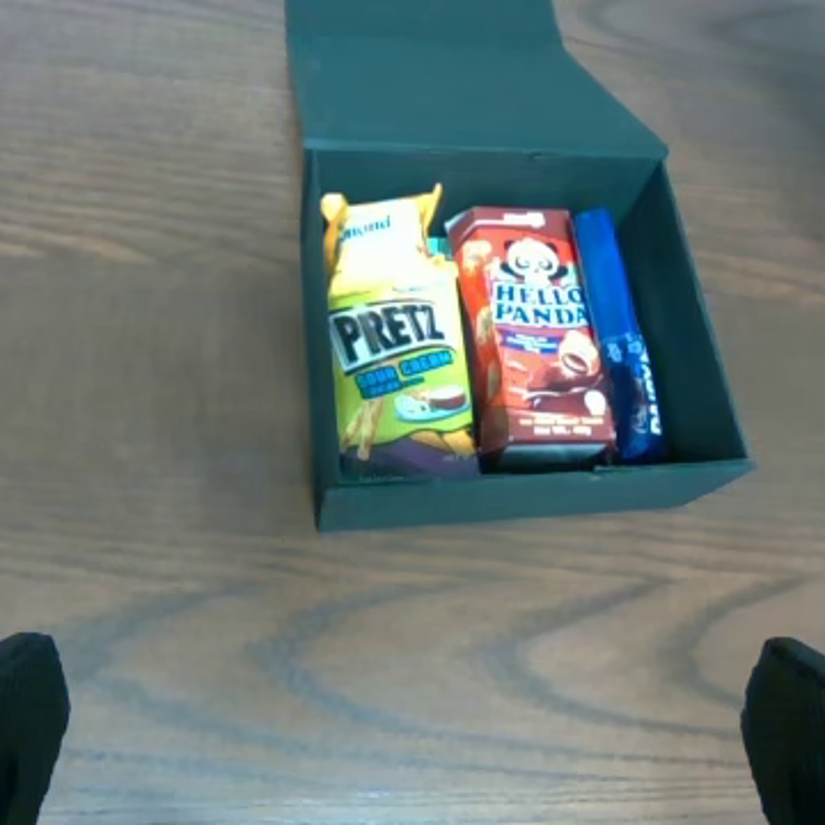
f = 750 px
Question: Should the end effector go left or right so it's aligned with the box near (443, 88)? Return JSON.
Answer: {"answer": "right"}

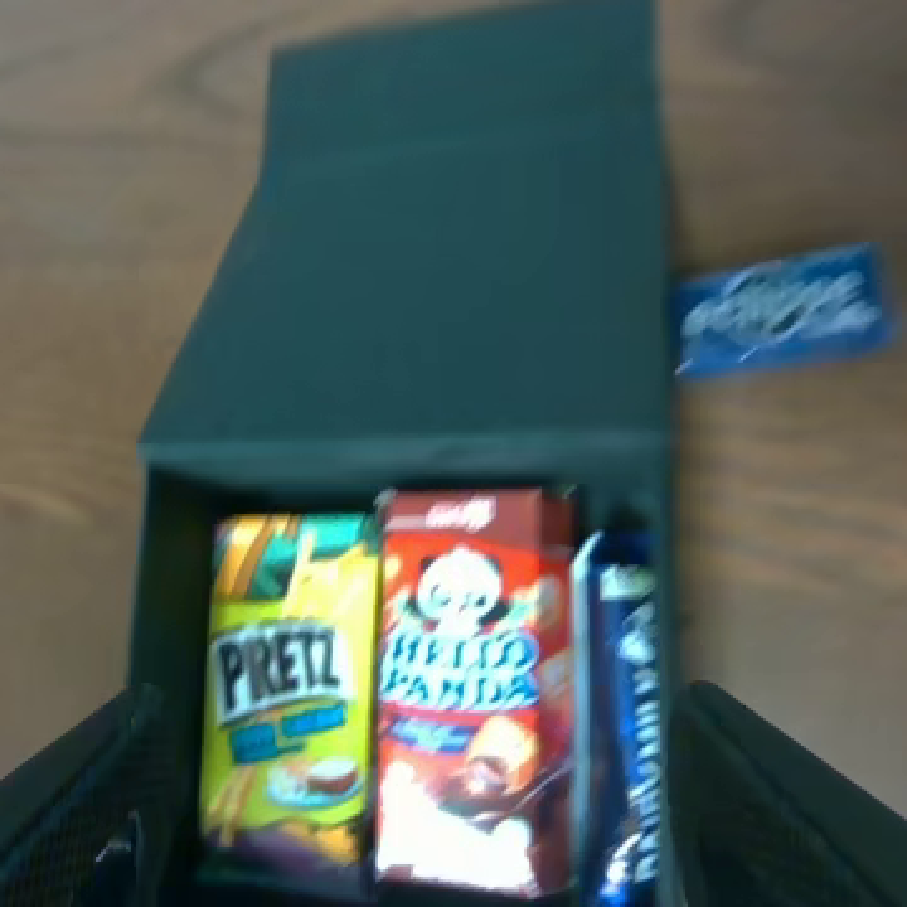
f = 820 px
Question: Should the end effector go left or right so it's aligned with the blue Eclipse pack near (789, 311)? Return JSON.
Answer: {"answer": "right"}

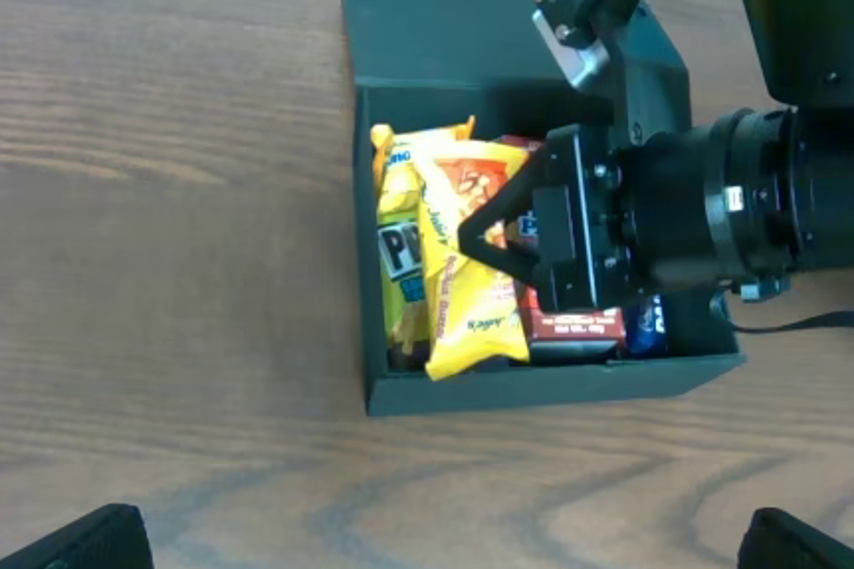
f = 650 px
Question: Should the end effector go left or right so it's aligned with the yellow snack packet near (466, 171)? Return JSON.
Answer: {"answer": "right"}

